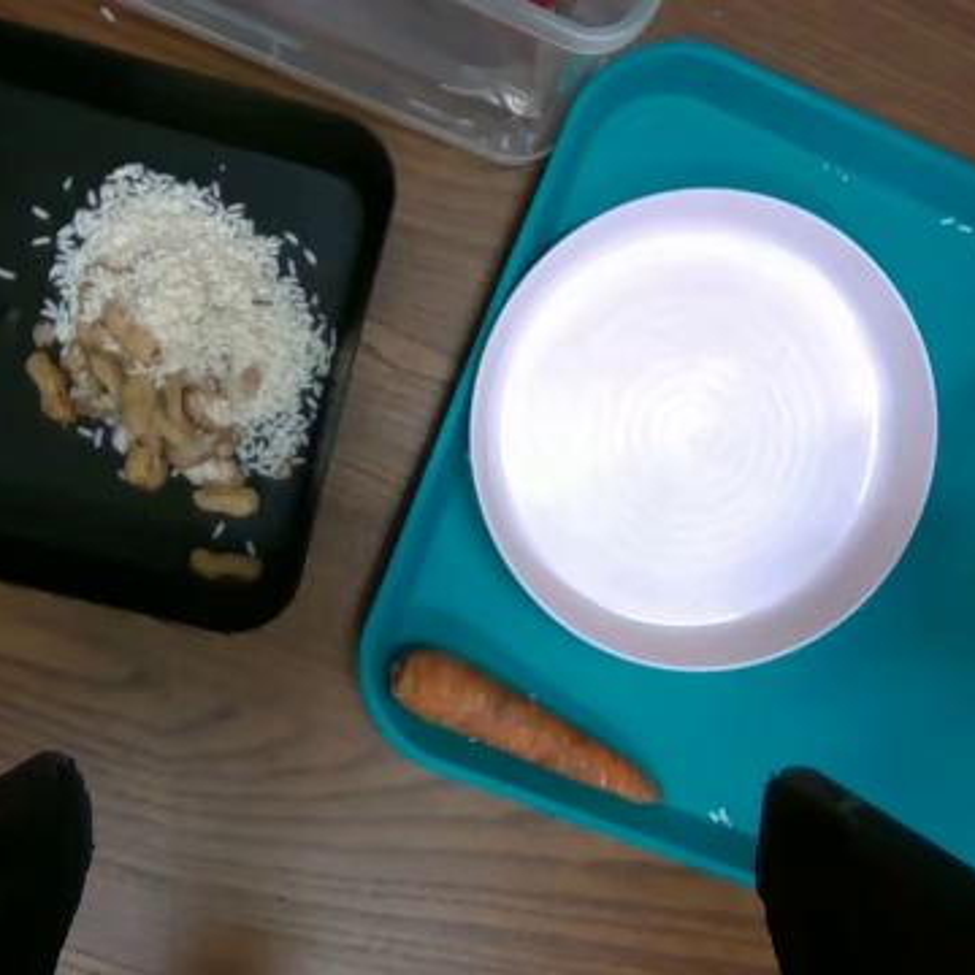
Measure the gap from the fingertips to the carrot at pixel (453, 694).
approximately 24.2 centimeters
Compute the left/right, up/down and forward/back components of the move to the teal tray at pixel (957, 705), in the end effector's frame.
right: 23.0 centimeters, then down: 17.9 centimeters, then forward: 23.0 centimeters
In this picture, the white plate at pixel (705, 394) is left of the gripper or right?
right
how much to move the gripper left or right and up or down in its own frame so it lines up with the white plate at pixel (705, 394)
right: 11.3 centimeters, then down: 5.0 centimeters
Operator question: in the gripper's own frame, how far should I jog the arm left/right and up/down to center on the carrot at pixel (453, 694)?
right: 1.0 centimeters, then down: 14.4 centimeters
